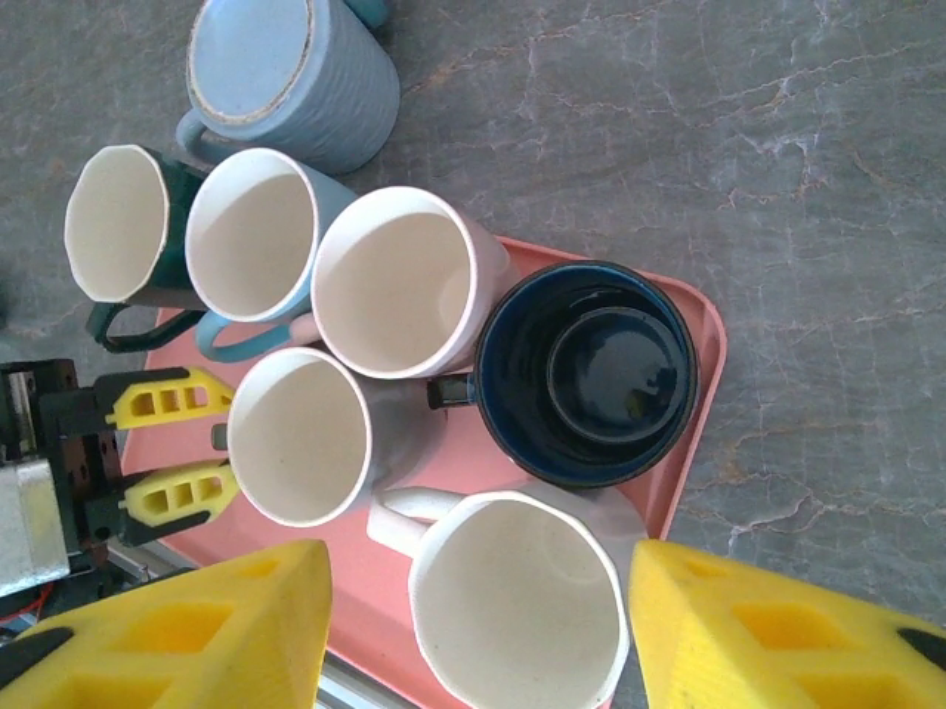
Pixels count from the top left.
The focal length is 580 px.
From the camera's view, which side of the handle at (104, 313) should I push, right or left, to slide it away from the blue mug at (263, 207)?
A) left
B) right
B
After a 180-degree roll of the camera about its lens axis, is the blue mug at (263, 207) pictured to the left or right of the handle?
A) left
B) right
A
Which side edge of the image, left or right, would the white mug at (320, 435) reach if pushed sideways along the longest route out?
A) left
B) right
B
Dragging the white mug at (320, 435) to the left in the image: away from the centre or toward the centre?
A) away from the centre
B) toward the centre
A
